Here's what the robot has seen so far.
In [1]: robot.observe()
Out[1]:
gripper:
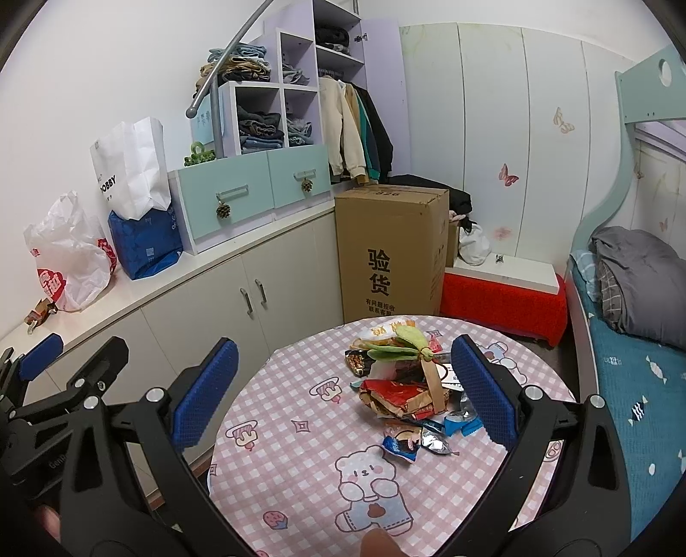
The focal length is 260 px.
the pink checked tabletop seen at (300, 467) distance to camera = 26 centimetres.
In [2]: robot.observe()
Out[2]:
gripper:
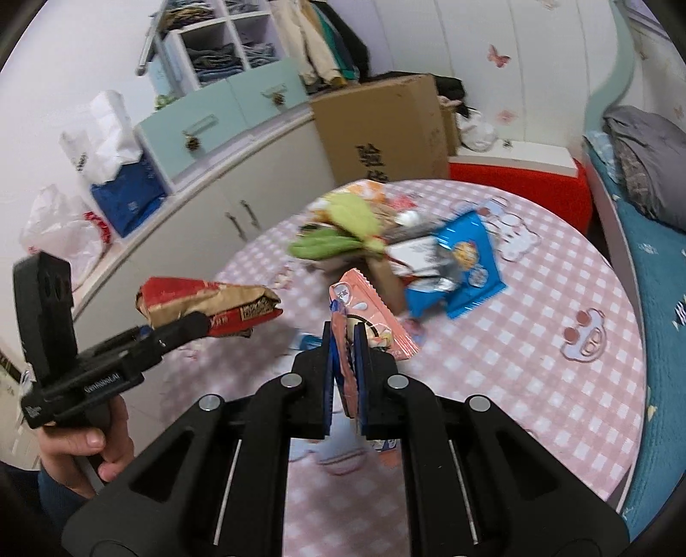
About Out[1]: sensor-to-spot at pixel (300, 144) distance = 112 centimetres.
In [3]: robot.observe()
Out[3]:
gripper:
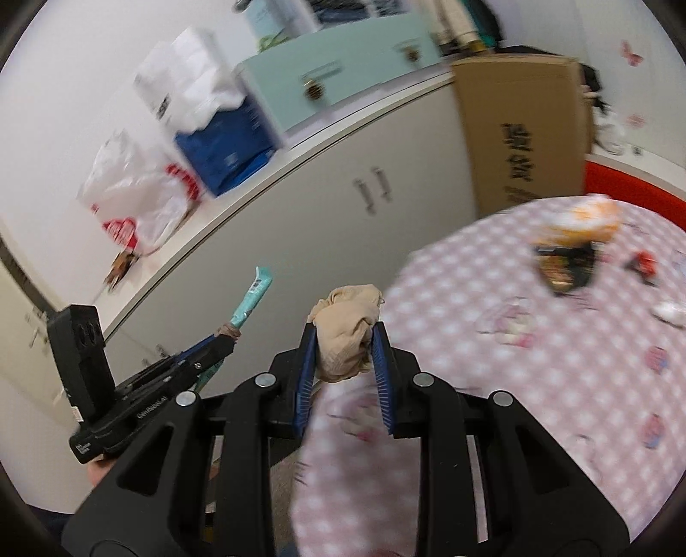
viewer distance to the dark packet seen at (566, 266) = 18 centimetres.
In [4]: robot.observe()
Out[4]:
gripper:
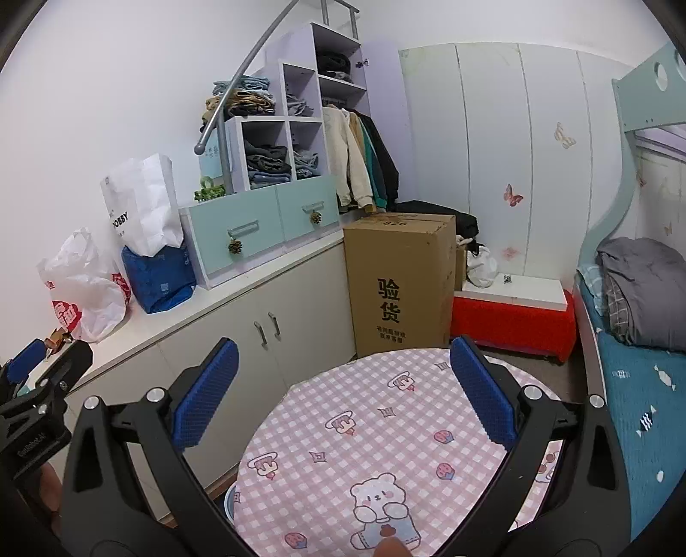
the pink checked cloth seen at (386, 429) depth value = 37 centimetres.
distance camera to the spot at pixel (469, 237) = 136 centimetres.
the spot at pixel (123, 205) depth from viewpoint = 61 centimetres.
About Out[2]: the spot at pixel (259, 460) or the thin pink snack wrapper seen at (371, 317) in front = The spot at pixel (259, 460).
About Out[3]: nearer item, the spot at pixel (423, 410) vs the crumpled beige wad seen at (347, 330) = The spot at pixel (423, 410).
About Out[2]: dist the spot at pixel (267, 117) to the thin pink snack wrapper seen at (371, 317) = 107 centimetres.
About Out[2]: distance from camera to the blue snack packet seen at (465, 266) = 21 centimetres.
